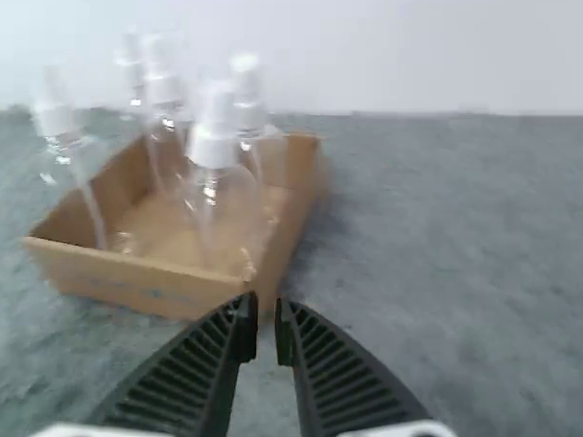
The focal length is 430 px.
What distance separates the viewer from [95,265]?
0.287 meters

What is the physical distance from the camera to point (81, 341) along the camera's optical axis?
29.3 centimetres

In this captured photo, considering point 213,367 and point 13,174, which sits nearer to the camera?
point 213,367

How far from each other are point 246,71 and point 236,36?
0.253m

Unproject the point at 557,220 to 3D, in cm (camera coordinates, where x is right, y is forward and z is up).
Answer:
(20.8, 33.5, -0.2)

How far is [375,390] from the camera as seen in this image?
87mm

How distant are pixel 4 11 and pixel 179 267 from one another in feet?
1.443

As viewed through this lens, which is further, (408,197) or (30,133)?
(30,133)

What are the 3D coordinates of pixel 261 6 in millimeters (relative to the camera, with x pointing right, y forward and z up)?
(-31, 444, 217)

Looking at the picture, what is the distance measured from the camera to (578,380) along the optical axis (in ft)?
0.784

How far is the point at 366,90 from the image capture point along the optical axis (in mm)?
480

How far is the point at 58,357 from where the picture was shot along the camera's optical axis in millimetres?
284

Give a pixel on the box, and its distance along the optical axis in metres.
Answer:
[147, 276], 0.275 metres

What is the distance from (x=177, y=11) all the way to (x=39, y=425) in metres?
0.401

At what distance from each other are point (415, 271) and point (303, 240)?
9.0 cm

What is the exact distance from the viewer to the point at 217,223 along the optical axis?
1.212ft

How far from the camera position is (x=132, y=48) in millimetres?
322
